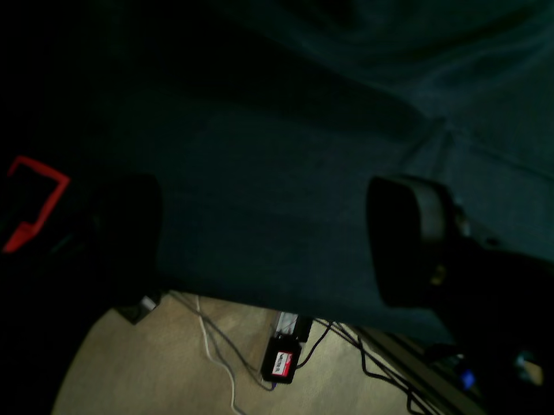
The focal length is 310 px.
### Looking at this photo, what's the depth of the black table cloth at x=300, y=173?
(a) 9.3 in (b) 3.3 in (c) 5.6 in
a

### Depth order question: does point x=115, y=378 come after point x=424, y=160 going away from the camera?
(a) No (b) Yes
b

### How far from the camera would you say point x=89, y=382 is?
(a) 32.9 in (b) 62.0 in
a

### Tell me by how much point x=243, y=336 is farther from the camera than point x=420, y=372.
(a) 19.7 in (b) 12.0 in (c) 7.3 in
a

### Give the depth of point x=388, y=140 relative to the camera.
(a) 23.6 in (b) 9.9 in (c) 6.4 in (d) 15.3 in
b

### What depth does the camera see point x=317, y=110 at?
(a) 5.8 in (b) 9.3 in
b

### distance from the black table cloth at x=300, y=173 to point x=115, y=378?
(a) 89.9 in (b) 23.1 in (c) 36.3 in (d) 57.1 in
c

